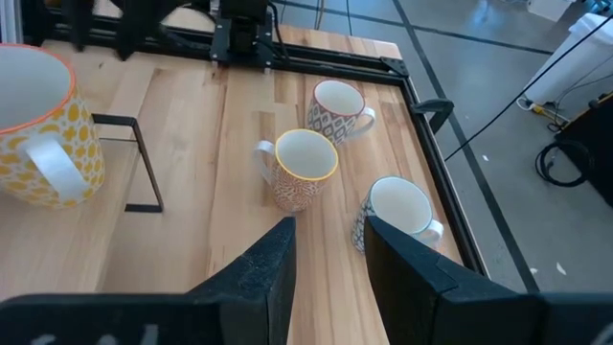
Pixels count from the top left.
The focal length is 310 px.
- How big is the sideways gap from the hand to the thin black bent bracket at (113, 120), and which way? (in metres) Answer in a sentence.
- The side offset from the fingertips to the thin black bent bracket at (113, 120) works out to 0.187 metres to the left.
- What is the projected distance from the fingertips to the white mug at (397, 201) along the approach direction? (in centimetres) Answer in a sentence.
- To be level with the white mug at (397, 201), the gripper must still advance 28.2 centimetres.
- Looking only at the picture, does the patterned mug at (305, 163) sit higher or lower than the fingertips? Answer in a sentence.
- The patterned mug at (305, 163) is higher in the picture.
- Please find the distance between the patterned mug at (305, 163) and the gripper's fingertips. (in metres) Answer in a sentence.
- Distance from the claw tips to the patterned mug at (305, 163) is estimated at 0.331 metres.
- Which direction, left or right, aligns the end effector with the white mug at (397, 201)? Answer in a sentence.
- Measured against the claw, the white mug at (397, 201) lies right.
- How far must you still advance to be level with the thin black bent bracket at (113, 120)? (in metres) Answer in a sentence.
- Measured along the approach axis, the fingertips are short of the thin black bent bracket at (113, 120) by 0.189 metres.
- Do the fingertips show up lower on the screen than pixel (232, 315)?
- No.
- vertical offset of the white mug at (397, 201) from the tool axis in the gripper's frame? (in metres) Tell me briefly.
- The gripper should go 0.122 metres down.
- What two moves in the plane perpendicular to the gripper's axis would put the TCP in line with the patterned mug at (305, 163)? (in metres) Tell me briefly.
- It's 0.011 metres to the left and 0.081 metres down.
